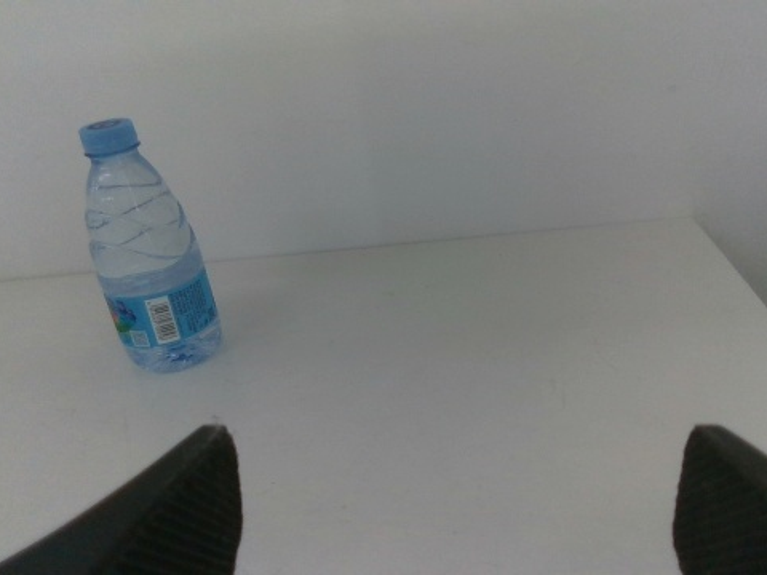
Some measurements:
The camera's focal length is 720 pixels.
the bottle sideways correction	left 18.3 cm
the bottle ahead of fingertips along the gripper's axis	33.8 cm
